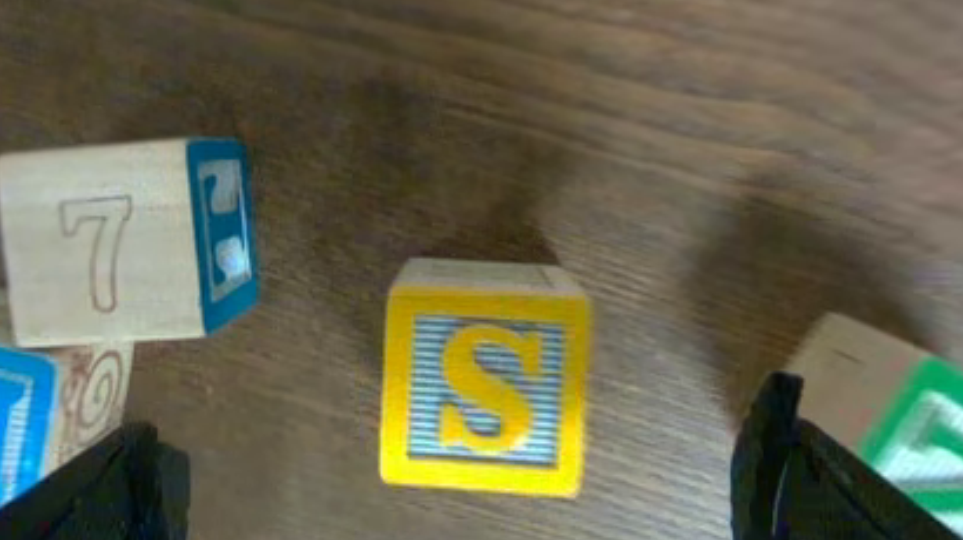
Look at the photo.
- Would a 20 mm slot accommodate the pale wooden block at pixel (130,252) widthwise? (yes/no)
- no
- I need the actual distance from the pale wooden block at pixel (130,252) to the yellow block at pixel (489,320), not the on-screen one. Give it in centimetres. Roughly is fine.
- 6 cm
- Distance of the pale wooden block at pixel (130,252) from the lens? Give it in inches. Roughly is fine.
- 5 in
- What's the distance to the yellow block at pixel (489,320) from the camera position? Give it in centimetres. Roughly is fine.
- 11 cm
